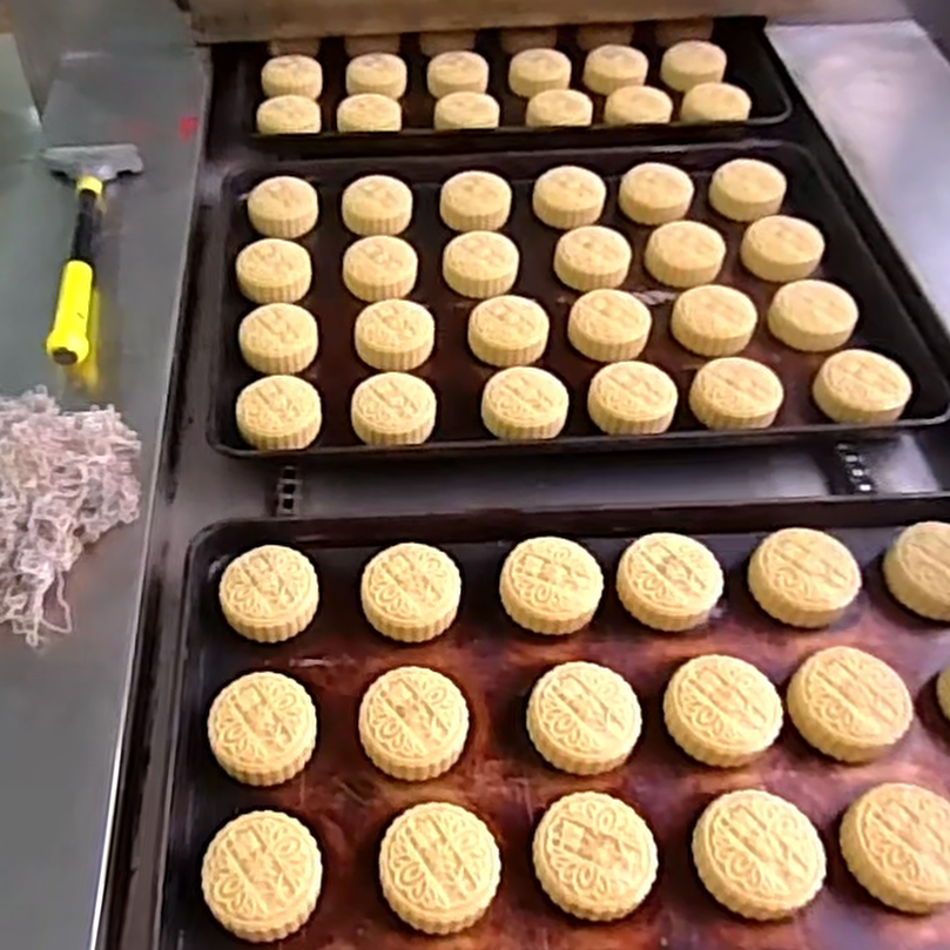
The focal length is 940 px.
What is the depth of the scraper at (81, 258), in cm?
87.8
